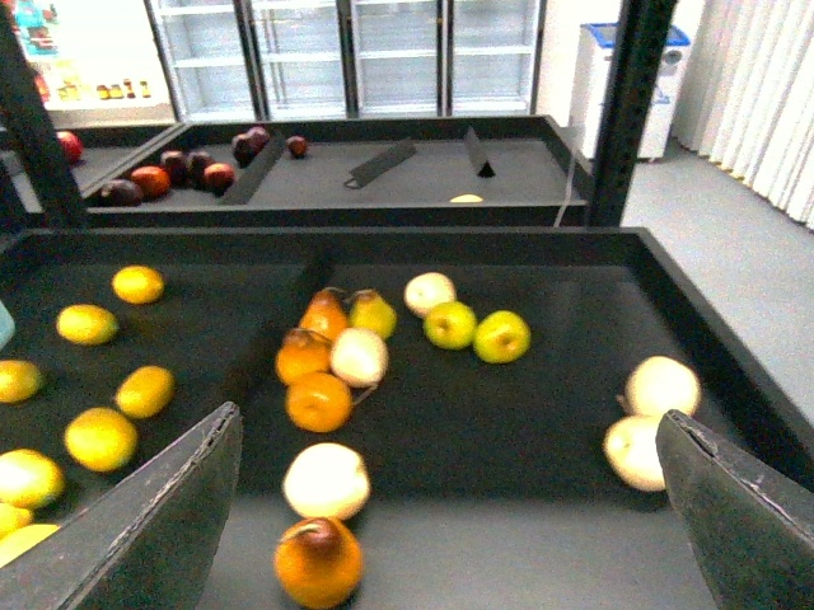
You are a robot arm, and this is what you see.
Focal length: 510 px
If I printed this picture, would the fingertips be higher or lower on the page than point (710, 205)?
lower

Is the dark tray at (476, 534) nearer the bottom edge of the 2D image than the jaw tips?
yes

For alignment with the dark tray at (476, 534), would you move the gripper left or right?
right

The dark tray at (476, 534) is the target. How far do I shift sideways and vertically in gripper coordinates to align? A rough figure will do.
right: 6 cm, down: 37 cm

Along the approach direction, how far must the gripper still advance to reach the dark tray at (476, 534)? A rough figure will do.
24 cm

